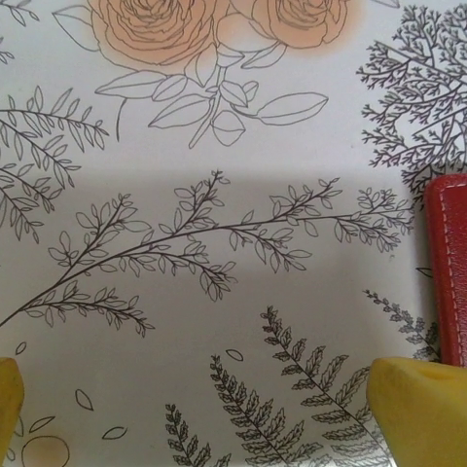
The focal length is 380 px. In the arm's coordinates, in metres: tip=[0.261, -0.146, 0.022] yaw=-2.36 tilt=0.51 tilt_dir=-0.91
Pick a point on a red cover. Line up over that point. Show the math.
Red cover: pixel (456, 231)
Going straight down, the gripper lands at: (206, 361)
Error right in the image ≈ 0.066 m
Error up in the image ≈ 0.034 m
Image right, in the arm's axes = (cos(yaw), sin(yaw)) = (cos(-2.36), sin(-2.36)) = (-0.710, -0.704)
Image up, in the arm's axes = (-sin(yaw), cos(yaw)) = (0.704, -0.710)
Move = error right · image right + error up · image up = 0.066 · (-0.710, -0.704) + 0.034 · (0.704, -0.710) = (-0.023, -0.071) m
Target = tip + move = (0.261, -0.146) + (-0.023, -0.071) = (0.238, -0.217) m
Distance to move = √((-0.023)² + (-0.071)²) = 0.075 m
Lined up to begin with (within 0.02 m)? 0.075 ≥ 0.02, so no
